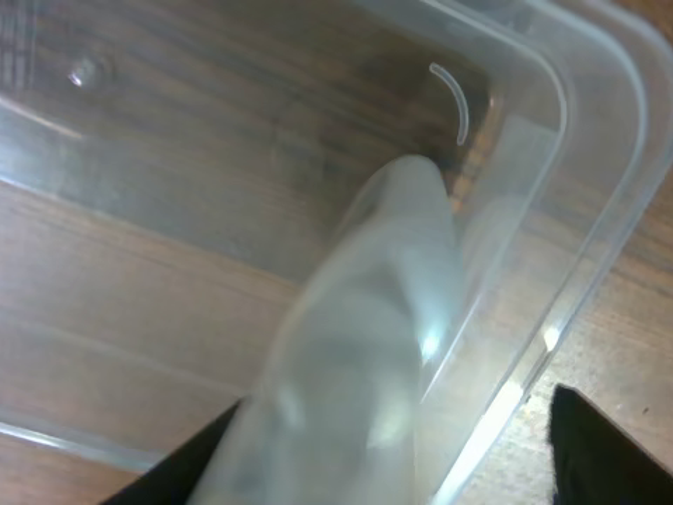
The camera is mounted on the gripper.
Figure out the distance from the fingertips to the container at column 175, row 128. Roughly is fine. 15 cm.
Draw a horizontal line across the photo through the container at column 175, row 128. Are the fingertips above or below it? Below.
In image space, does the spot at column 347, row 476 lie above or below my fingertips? Below.
